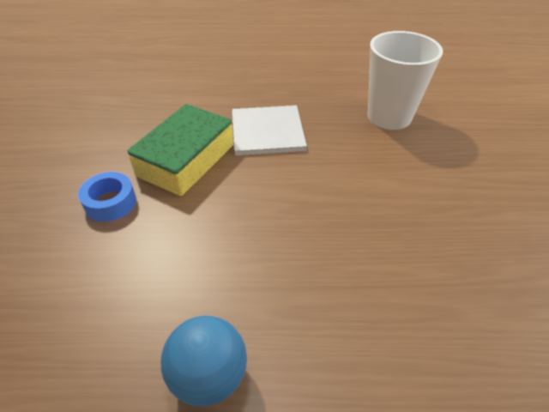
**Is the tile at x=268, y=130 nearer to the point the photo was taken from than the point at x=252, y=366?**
No

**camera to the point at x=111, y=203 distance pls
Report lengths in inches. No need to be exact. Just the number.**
15

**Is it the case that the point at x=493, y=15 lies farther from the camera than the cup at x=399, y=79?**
Yes

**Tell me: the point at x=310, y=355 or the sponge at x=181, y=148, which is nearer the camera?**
point at x=310, y=355

